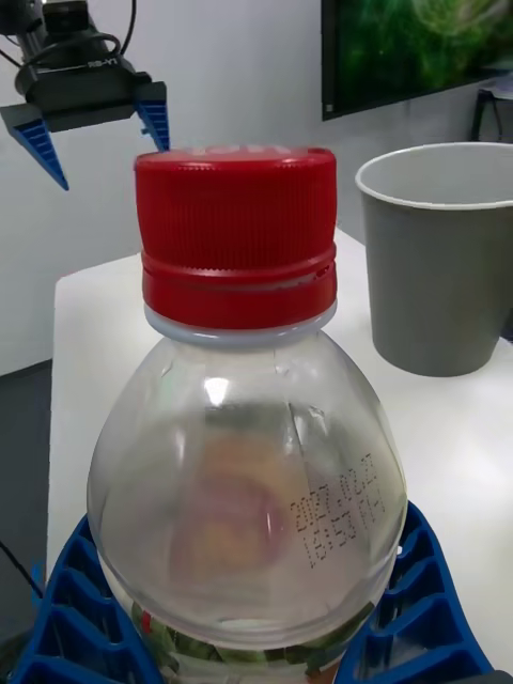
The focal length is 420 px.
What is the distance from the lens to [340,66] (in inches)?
52.64

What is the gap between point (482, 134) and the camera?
2.131 m

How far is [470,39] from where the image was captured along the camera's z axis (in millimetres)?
1439

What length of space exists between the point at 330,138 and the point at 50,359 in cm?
164.5

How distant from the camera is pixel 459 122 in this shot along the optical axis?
211.7 centimetres

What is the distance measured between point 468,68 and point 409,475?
1.683 metres

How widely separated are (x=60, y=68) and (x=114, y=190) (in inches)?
52.03

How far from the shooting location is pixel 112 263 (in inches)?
36.83

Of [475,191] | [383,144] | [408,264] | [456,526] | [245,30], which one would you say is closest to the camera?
[456,526]

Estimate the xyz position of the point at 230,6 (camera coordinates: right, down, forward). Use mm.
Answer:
(-77, -1184, 1450)

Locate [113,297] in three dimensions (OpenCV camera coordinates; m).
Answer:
(-0.267, -0.092, 0.809)

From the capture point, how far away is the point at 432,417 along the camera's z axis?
1.576 ft

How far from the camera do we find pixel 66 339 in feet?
2.330

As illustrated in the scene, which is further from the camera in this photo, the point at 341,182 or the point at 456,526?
the point at 341,182

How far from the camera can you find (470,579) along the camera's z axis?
0.342 m

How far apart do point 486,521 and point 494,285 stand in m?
0.230

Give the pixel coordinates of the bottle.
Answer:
(246, 480)

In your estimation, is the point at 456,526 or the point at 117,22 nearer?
the point at 456,526
